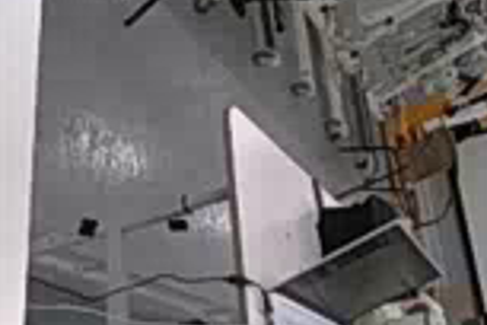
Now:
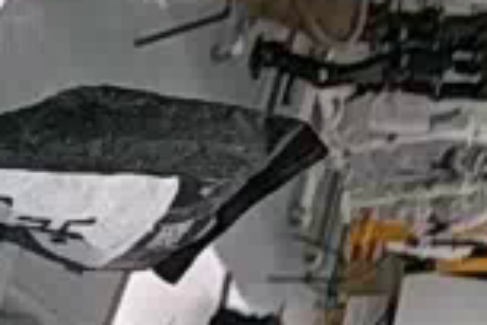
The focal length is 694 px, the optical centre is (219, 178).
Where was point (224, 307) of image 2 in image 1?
[323, 208]
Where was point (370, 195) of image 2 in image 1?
[392, 85]
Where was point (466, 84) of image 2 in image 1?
out of view
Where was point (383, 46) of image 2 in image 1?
out of view
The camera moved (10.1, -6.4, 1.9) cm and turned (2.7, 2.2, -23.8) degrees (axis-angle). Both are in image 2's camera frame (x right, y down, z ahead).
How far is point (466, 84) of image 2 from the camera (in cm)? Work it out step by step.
Same point in image 1: out of view, so can't triangulate
Depth: about 321.9 cm
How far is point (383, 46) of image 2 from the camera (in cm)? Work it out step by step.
Same point in image 1: out of view, so can't triangulate
Depth: about 329.6 cm
